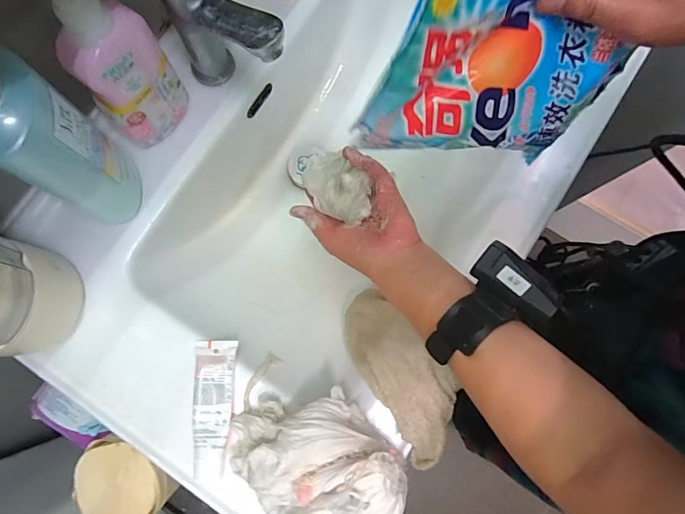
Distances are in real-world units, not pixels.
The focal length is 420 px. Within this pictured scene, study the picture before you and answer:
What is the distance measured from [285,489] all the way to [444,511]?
1.145 metres

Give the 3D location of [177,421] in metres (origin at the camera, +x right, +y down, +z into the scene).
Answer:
(-0.180, 0.178, 0.441)

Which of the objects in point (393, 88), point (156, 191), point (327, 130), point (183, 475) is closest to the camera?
point (393, 88)

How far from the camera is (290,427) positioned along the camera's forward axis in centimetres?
38.9

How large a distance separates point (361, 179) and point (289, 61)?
312 millimetres

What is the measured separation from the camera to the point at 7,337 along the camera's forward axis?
356 millimetres

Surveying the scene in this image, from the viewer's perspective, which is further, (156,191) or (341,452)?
(156,191)

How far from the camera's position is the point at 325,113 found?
68.1 centimetres

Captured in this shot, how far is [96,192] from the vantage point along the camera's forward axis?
393mm

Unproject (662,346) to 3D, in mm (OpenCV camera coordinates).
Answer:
(265, 75, 364)

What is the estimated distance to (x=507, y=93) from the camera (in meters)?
0.310

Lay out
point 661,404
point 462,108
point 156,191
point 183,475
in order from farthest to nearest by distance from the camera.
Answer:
1. point 156,191
2. point 183,475
3. point 661,404
4. point 462,108

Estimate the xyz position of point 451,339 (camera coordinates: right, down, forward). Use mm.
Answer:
(86, 67, 342)

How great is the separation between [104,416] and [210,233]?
0.842 feet

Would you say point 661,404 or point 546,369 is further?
point 661,404

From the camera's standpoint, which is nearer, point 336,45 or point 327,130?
point 336,45

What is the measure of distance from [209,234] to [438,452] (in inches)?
15.33

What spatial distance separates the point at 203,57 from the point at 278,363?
0.359 meters

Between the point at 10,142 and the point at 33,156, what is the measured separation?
0.021 meters

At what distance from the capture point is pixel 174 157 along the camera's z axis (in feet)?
1.614

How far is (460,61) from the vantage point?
28.9 cm

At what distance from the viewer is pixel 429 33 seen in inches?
9.63

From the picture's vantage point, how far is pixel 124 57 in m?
0.372
